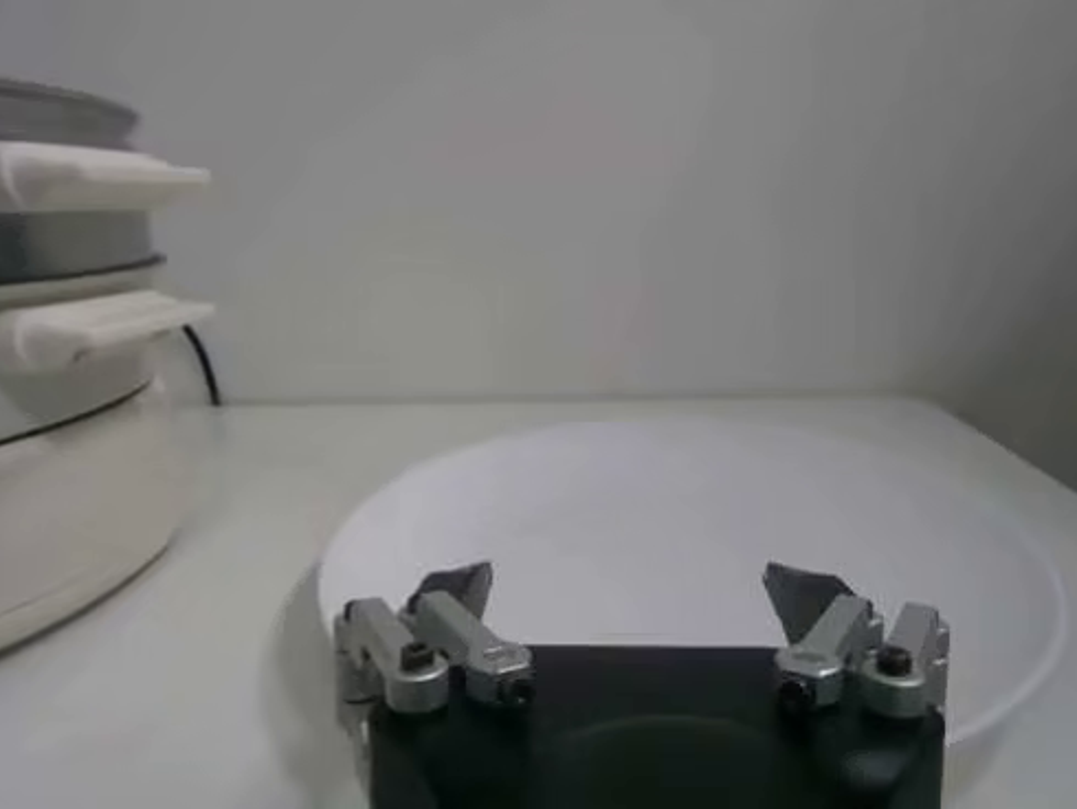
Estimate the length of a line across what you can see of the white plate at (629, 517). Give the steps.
Real span: about 30.2 cm
Edges: (388, 486), (1065, 623)
Apparent span = sqrt((1065 - 388)^2 + (623 - 486)^2) = 691 px
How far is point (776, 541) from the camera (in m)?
0.382
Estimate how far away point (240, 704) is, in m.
0.266
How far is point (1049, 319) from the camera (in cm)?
63.6
